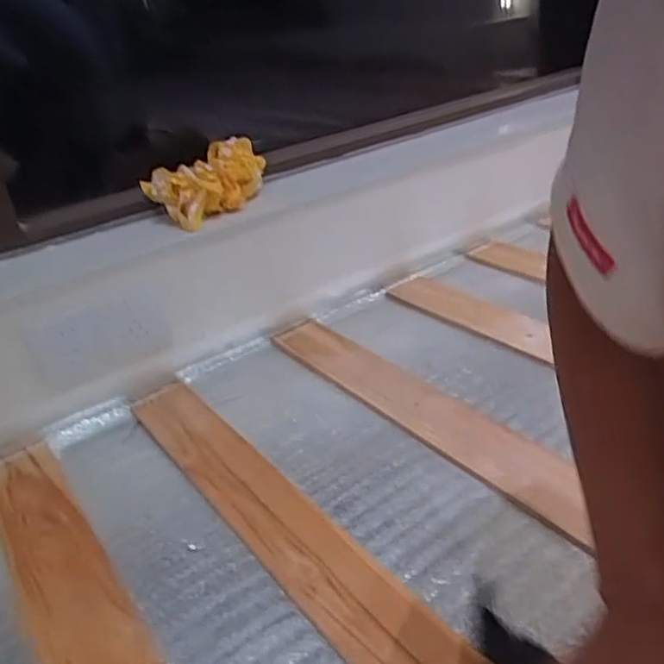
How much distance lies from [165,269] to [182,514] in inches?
13.21

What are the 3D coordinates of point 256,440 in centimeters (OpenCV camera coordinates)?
(-9.0, 12.9, 75.6)

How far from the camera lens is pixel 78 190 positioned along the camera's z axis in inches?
65.12

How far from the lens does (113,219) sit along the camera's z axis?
2.866 feet

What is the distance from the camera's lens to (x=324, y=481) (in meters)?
0.693

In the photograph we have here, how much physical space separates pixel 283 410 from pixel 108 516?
23.7 centimetres

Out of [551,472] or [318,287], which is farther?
[318,287]

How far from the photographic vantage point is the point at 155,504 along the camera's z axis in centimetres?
68.3

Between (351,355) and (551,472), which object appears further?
(351,355)

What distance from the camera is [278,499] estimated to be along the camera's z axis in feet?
2.195

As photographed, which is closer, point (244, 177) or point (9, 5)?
point (244, 177)

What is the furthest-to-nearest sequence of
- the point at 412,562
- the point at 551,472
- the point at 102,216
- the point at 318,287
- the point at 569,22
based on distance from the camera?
1. the point at 569,22
2. the point at 318,287
3. the point at 102,216
4. the point at 551,472
5. the point at 412,562

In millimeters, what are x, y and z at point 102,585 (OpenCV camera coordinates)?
(-215, 238, 594)

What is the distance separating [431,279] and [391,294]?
7.4cm

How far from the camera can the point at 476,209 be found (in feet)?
3.801

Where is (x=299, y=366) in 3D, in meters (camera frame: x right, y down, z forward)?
(-0.045, 0.048, 0.890)

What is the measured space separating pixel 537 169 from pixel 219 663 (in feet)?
3.237

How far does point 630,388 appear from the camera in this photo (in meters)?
0.417

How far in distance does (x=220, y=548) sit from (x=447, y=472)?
24.7 centimetres

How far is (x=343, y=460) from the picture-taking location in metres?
0.720

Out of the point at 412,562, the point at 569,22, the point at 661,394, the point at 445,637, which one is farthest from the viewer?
the point at 569,22

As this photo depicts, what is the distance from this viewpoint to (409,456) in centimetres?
70.7

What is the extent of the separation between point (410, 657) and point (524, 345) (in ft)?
1.635
